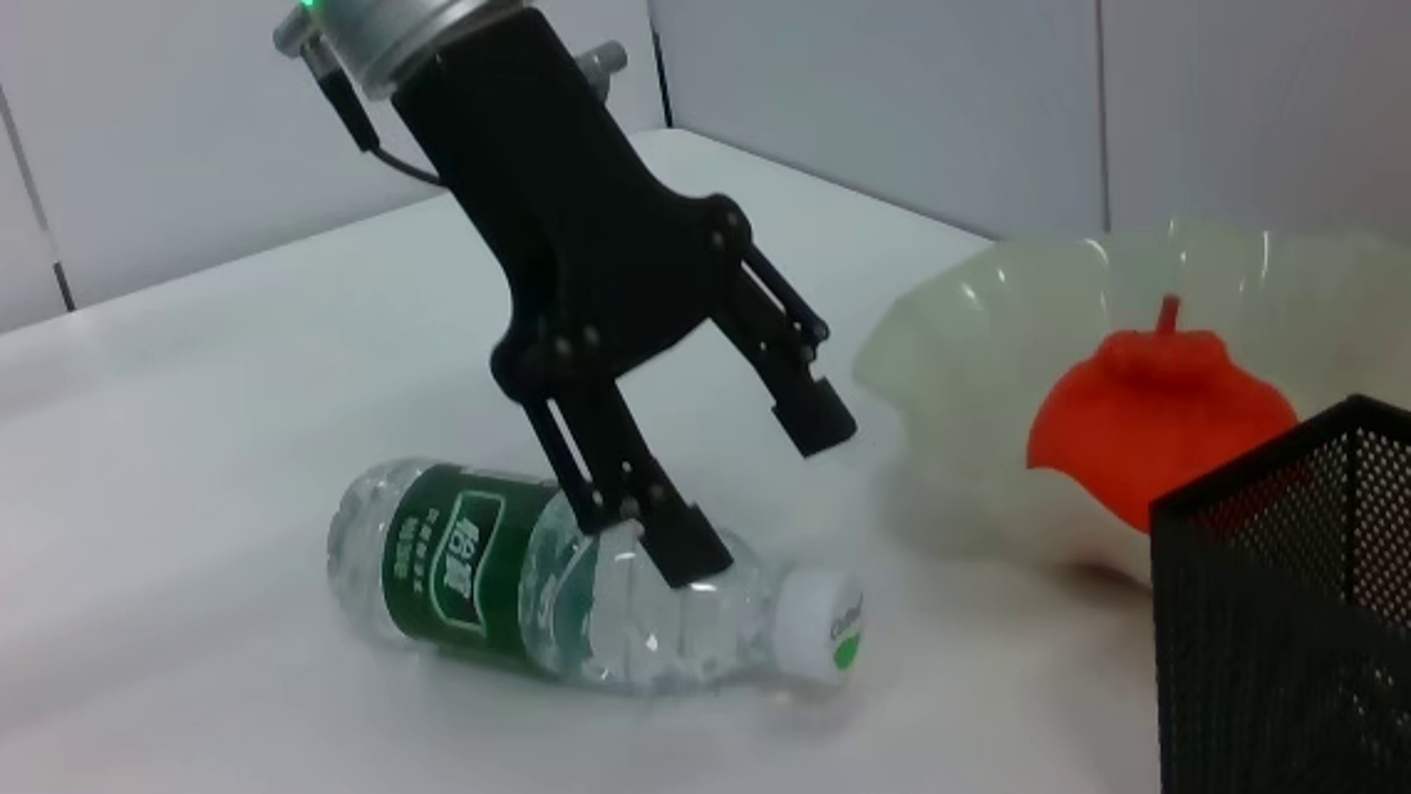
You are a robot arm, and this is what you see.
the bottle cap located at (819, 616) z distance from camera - 43.3 centimetres.
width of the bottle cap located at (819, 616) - 2.6 centimetres.
